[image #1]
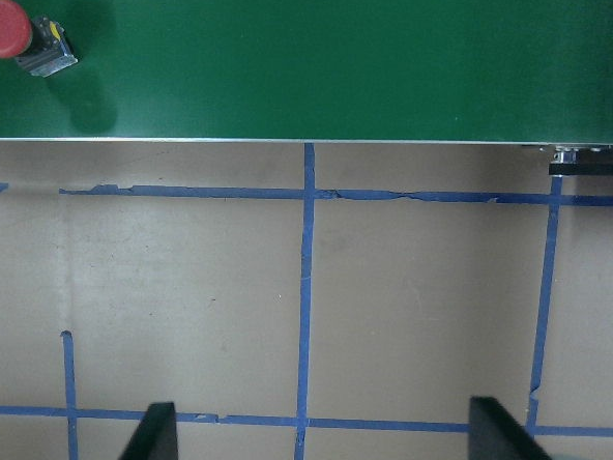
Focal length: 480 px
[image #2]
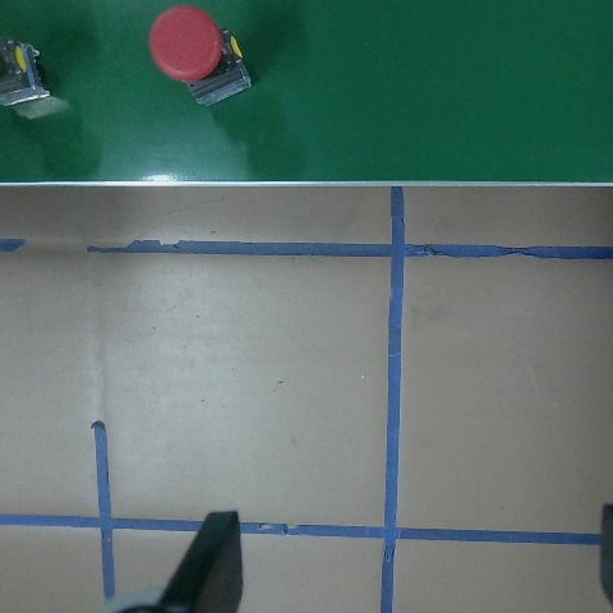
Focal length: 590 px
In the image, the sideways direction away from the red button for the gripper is right.
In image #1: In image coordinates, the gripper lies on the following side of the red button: right.
